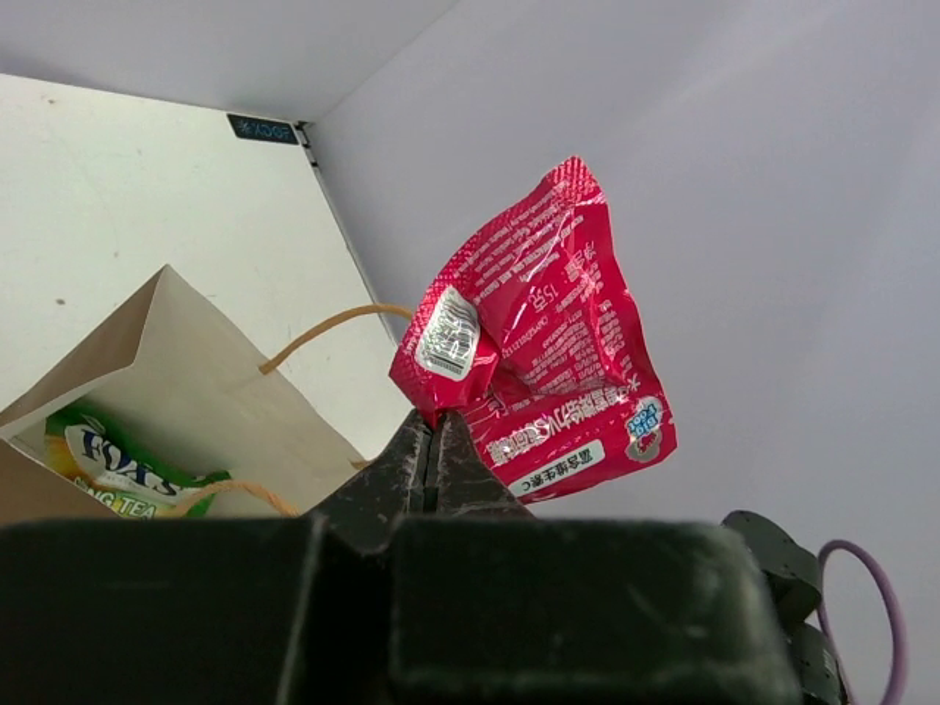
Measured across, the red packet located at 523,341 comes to 7 centimeters.
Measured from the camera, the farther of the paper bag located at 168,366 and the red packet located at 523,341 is the paper bag.
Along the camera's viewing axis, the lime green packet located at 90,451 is 36 centimeters out.
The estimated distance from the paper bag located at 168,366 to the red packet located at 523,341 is 24 centimeters.
